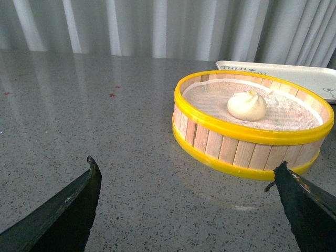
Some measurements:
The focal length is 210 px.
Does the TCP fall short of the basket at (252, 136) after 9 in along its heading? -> no
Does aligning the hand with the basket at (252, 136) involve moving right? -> yes
